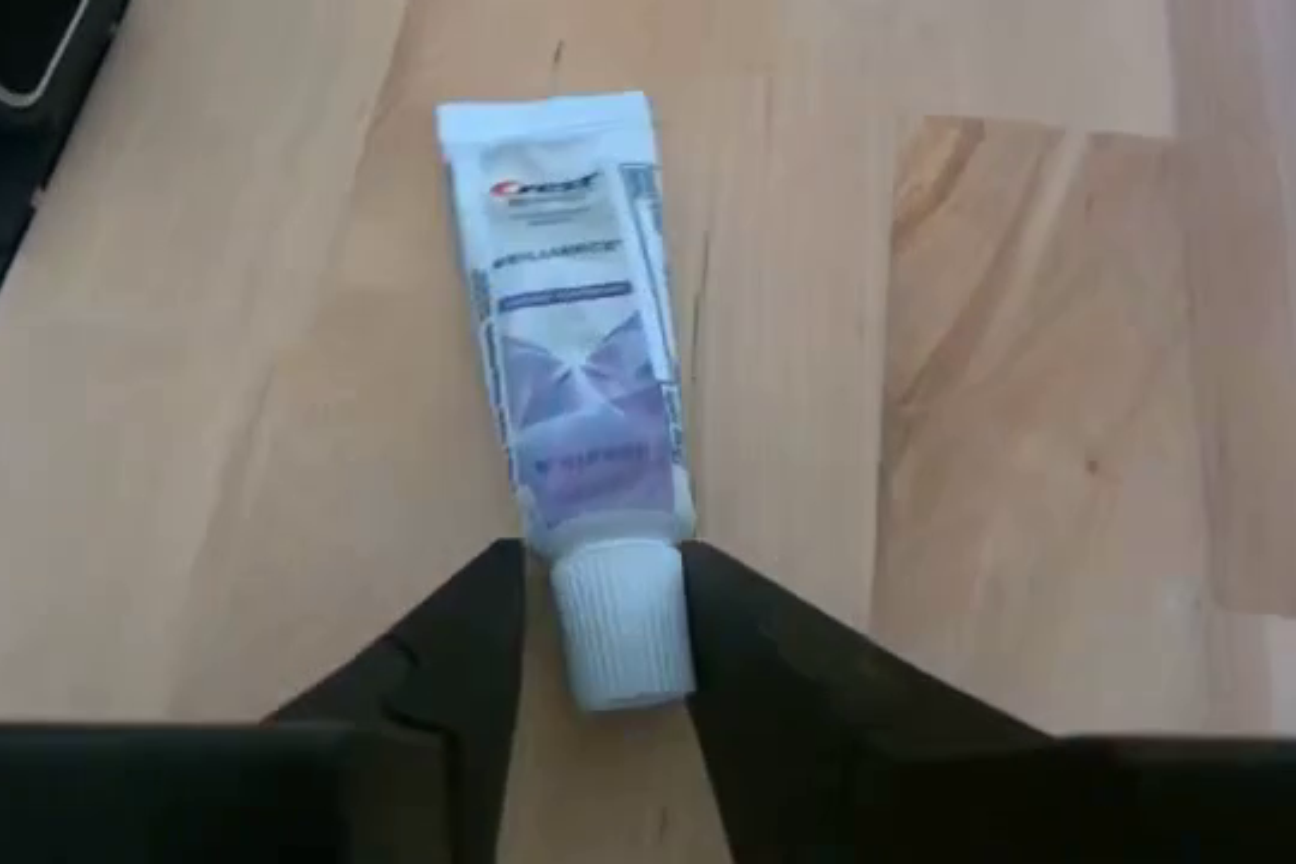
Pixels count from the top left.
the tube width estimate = 0.025 m.
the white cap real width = 0.015 m.
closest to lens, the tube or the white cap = The white cap.
